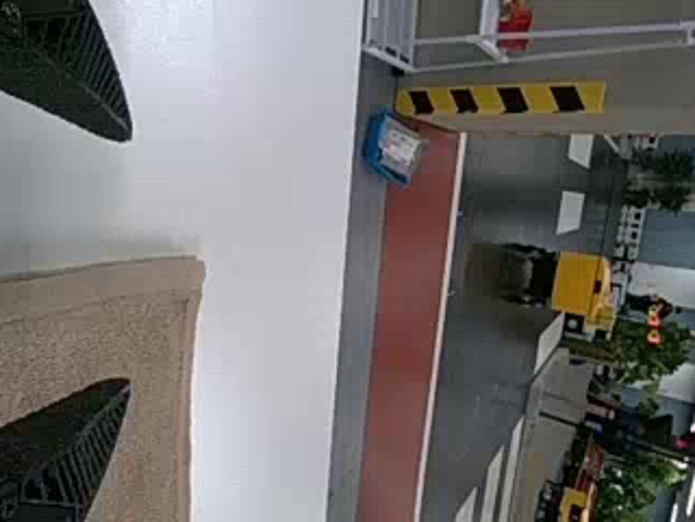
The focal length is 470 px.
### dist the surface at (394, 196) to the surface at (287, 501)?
1907 millimeters

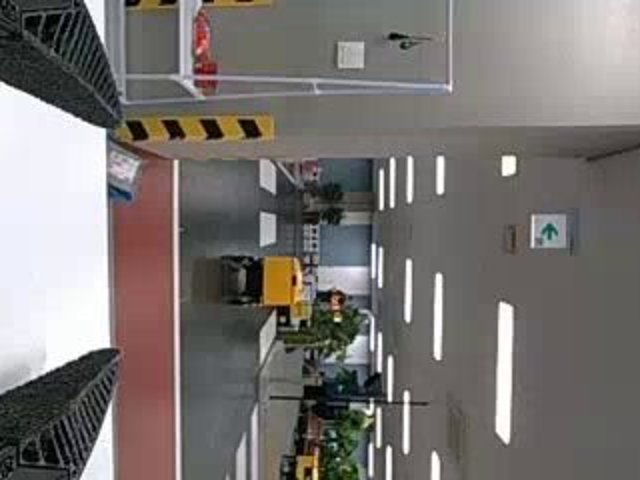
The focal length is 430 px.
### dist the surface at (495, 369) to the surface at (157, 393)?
3158 millimeters

